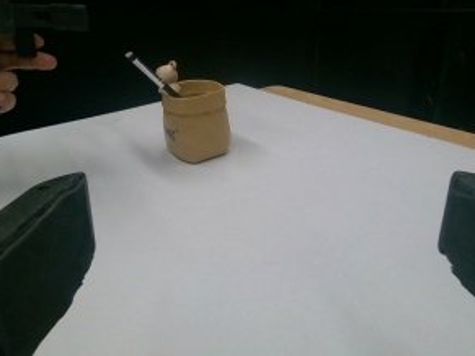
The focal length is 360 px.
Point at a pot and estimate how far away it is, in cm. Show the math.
Location: (195, 118)
Endpoints: (163, 123), (227, 119)
Span in the image = sqrt((227 - 163)^2 + (123 - 119)^2) = 64 px
Physical span: about 7.1 cm
Depth = focal length * physical span / span in the image = 360 * 7.1 / 64 = 39.9 cm
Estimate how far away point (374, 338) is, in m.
0.191
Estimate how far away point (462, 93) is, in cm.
141.9
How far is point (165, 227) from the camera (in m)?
0.294
